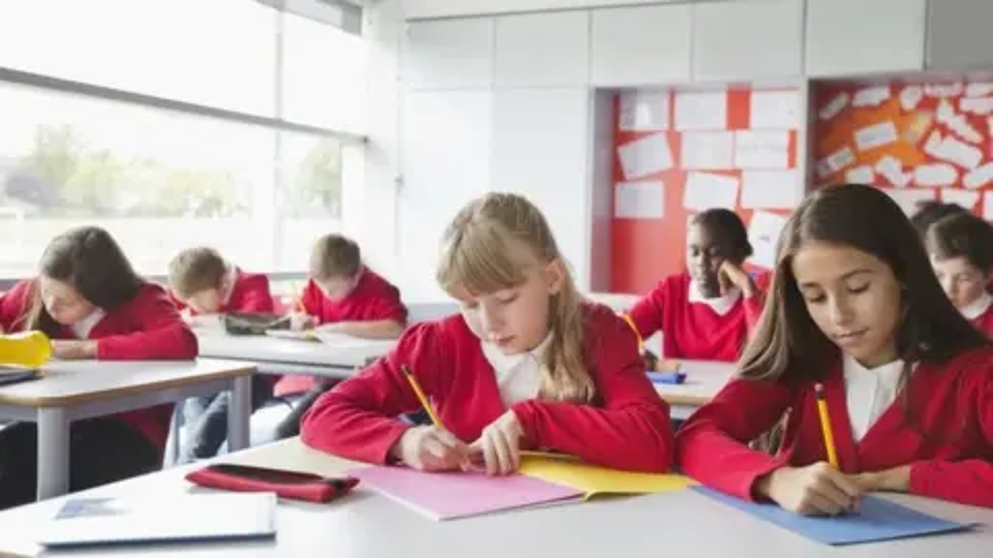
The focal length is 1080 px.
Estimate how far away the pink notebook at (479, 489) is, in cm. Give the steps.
Edge pixels: (359, 482), (581, 495)
Actual span: about 28.7 cm
Apparent span = sqrt((581 - 359)^2 + (495 - 482)^2) = 222 px
Distance from the camera = focal length * actual span / apparent span = 1080 * 28.7 / 222 = 139.6 cm
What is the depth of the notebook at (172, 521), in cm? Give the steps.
Edge pixels: (44, 524), (276, 513)
Actual span: about 26.2 cm
Apparent span = sqrt((276 - 44)^2 + (524 - 513)^2) = 232 px
Distance from the camera = focal length * actual span / apparent span = 1080 * 26.2 / 232 = 122.0 cm
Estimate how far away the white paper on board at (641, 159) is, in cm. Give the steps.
Edge pixels: (620, 164), (670, 148)
Actual span: about 28.9 cm
Apparent span = sqrt((670 - 620)^2 + (164 - 148)^2) = 52 px
Distance from the camera = focal length * actual span / apparent span = 1080 * 28.9 / 52 = 600.2 cm
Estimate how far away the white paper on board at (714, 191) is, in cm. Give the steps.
Edge pixels: (683, 191), (739, 191)
Actual span: about 29.8 cm
Apparent span = 739 - 683 = 56 px
Distance from the camera = focal length * actual span / apparent span = 1080 * 29.8 / 56 = 574.7 cm
